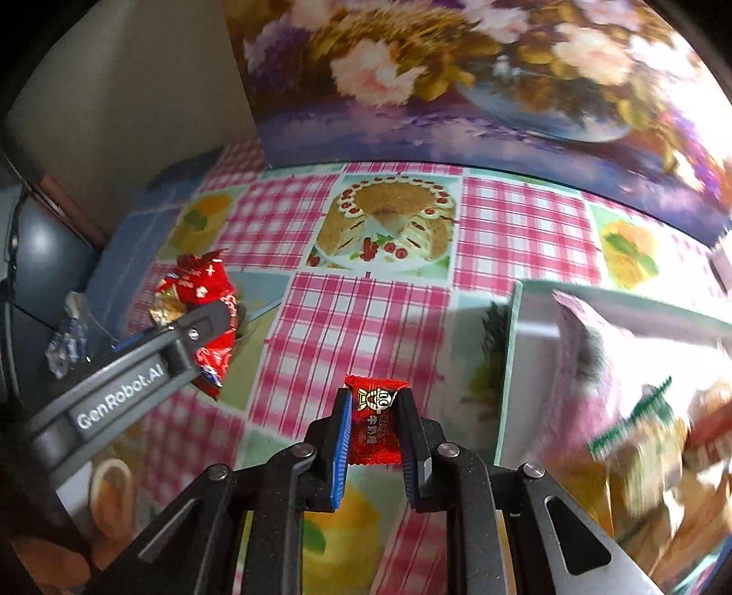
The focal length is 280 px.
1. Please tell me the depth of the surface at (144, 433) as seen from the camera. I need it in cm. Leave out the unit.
20.3
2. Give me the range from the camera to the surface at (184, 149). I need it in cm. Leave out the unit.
40.7
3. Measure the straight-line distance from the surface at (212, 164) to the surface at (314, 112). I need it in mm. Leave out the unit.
258
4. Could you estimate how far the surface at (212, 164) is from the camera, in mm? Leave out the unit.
366
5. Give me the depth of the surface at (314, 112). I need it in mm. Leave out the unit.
227
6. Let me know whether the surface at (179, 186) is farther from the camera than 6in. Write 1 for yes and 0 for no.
1
